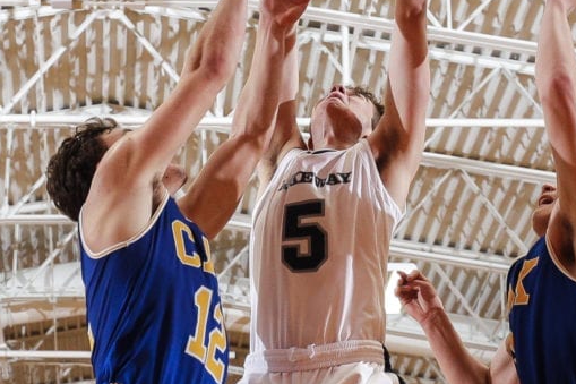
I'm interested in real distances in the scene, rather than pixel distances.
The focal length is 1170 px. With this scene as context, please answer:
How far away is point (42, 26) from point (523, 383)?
11453 millimetres

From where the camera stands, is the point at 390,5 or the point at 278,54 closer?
the point at 278,54

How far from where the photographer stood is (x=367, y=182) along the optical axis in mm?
3994

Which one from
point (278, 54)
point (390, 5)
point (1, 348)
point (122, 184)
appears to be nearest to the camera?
point (122, 184)

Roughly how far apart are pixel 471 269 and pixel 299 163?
45.3ft

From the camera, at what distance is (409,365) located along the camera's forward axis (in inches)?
849

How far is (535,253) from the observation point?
4.15 meters

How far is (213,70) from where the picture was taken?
384 centimetres

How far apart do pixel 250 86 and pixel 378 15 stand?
9.31m

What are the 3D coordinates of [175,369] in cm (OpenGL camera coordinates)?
(-34, -54, -357)

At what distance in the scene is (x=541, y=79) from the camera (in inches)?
156

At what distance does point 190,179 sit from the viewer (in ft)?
55.2

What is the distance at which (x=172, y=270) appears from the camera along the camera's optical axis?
12.1ft

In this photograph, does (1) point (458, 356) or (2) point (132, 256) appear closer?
(2) point (132, 256)

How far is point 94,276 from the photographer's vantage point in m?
3.70

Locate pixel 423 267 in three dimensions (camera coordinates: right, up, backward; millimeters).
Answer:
(2159, -1204, -18531)

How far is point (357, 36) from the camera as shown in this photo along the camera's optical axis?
12.8 metres

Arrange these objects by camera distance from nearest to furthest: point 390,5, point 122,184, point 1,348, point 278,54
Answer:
point 122,184 → point 278,54 → point 390,5 → point 1,348

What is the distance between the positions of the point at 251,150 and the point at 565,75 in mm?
1162

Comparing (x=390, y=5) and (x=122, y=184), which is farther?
(x=390, y=5)

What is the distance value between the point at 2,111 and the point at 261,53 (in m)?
9.61

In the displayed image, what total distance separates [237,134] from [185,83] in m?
0.56

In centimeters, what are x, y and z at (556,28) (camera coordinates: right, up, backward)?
(94, 57, -404)
